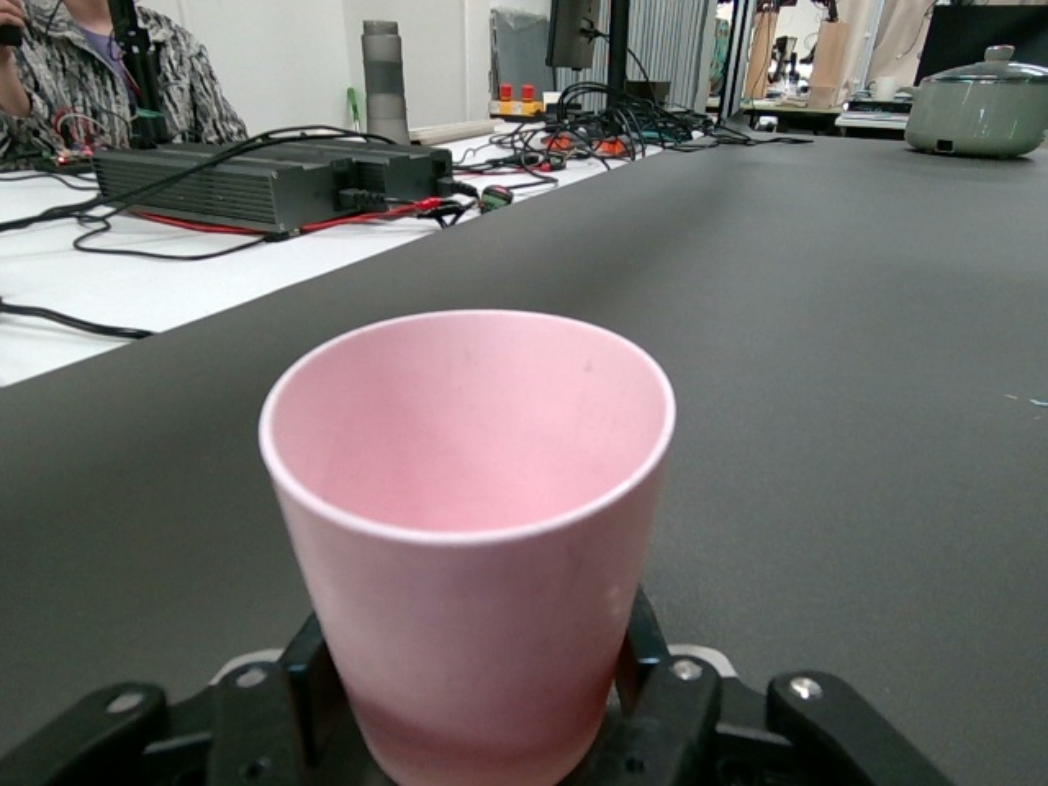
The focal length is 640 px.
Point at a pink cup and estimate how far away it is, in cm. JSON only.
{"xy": [464, 459], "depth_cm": 14.9}
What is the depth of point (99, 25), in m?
1.335
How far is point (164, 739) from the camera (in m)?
0.104
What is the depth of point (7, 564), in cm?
19.0
